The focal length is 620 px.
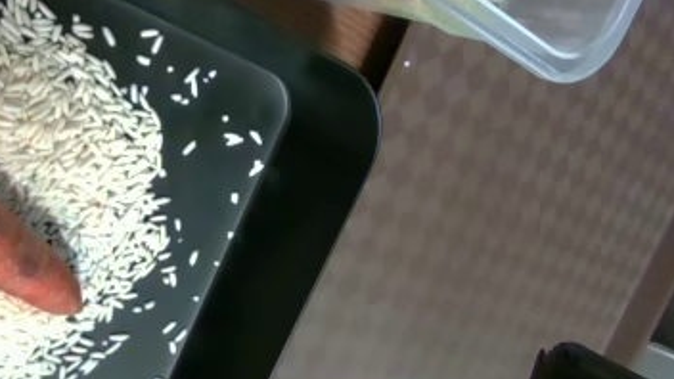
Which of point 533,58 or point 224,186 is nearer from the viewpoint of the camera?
point 533,58

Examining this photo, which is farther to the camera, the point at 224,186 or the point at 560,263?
the point at 560,263

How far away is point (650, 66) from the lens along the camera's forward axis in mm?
361

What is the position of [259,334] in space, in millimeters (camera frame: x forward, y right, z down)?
(227, -29, 52)

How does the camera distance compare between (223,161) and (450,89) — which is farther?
(450,89)

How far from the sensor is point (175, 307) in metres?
0.229

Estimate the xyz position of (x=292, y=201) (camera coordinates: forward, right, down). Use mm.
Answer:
(227, -17, 4)

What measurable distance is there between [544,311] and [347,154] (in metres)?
0.217

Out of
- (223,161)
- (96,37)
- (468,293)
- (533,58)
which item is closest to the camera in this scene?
(533,58)

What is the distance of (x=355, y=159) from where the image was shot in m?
0.213

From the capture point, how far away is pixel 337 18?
0.230 meters

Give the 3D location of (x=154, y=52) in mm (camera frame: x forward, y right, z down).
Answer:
(191, -58, -44)

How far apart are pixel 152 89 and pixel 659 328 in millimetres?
403

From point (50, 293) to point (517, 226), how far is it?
0.239 meters

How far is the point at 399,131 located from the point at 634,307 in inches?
10.27

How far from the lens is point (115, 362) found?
0.725 feet

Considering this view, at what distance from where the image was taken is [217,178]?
0.221m

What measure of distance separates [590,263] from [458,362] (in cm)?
10.7

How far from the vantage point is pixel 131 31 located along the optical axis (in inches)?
7.23

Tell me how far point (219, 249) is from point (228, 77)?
0.066 metres

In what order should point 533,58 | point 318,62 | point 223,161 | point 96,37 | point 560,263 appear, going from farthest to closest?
point 560,263
point 223,161
point 318,62
point 96,37
point 533,58

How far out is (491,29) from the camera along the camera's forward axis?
0.486 ft

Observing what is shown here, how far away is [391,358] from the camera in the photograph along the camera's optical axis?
314 mm
